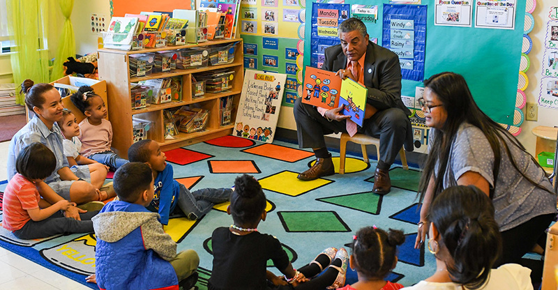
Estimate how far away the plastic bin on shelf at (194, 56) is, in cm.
495.3
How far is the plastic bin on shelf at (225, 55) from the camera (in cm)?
522.3
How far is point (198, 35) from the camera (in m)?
4.914
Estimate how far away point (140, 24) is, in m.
4.547
